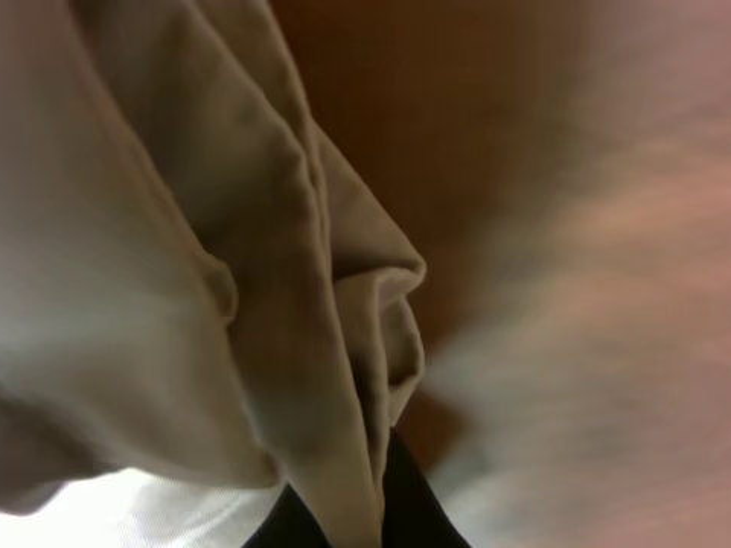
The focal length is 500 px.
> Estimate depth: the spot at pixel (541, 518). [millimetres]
116 millimetres
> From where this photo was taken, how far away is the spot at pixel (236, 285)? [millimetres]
92 millimetres
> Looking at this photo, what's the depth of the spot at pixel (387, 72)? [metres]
0.069 metres
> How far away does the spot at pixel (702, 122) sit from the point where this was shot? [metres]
0.072 metres
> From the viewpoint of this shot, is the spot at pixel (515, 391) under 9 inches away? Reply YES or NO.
YES
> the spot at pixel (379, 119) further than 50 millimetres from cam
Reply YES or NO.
YES
